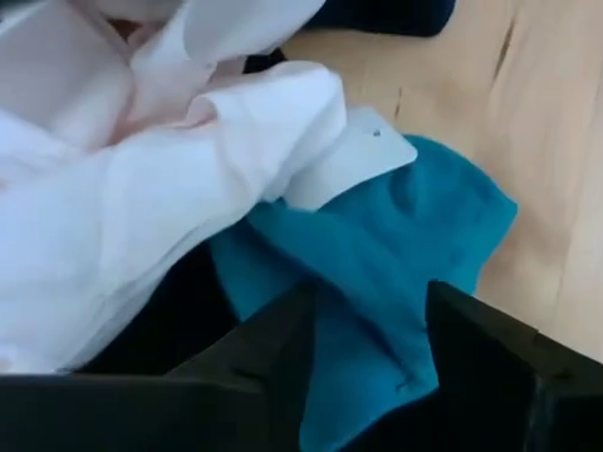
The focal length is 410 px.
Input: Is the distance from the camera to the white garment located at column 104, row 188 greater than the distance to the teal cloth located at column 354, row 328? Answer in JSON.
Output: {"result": false}
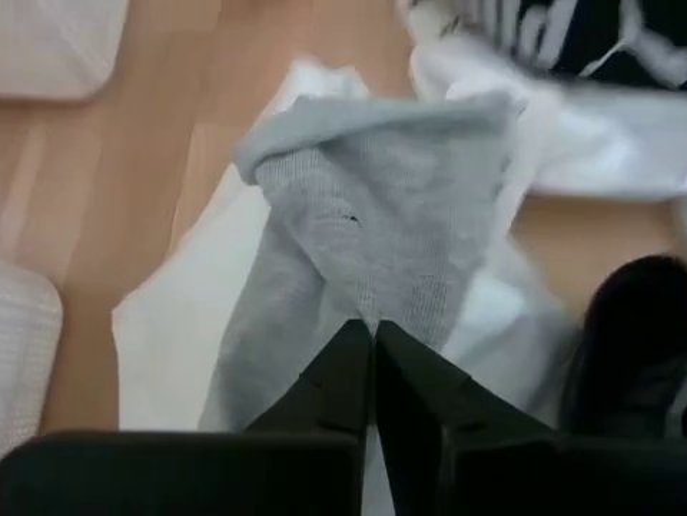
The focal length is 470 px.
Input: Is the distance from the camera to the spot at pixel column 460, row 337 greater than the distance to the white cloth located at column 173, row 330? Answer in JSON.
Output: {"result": false}
